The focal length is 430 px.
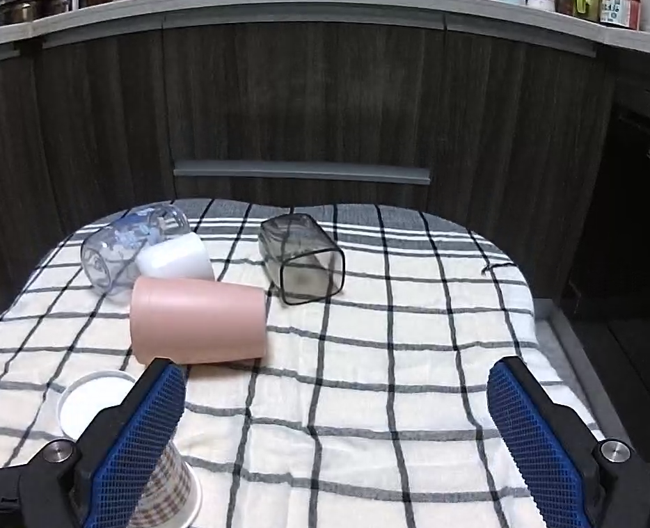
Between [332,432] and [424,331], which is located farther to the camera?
[424,331]

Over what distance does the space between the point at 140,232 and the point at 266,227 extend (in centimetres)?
13.4

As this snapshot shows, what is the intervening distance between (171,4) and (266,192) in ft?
1.552

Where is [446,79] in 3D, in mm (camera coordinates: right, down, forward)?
(250, -380, 805)

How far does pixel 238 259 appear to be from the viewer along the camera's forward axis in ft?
1.612

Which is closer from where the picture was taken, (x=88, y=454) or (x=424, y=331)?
(x=88, y=454)

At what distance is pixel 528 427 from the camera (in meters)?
0.083

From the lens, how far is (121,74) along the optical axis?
828 millimetres

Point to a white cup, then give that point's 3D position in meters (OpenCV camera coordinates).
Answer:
(177, 259), at (-0.136, -0.003, 0.378)

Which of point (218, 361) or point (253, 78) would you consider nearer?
point (218, 361)

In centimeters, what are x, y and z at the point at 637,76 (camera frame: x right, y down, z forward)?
(62.8, -37.2, 63.3)

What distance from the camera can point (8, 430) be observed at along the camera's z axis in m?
0.255

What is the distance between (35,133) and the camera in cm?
87.9

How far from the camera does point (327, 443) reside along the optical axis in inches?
11.15

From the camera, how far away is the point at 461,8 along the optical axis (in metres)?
0.699

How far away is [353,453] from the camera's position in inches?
10.86

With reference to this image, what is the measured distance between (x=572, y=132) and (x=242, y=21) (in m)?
0.760

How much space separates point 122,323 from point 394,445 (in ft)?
0.898

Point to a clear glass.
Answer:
(124, 249)

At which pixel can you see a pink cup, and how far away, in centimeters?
[199, 322], 31.4 centimeters

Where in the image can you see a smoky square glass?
(302,259)
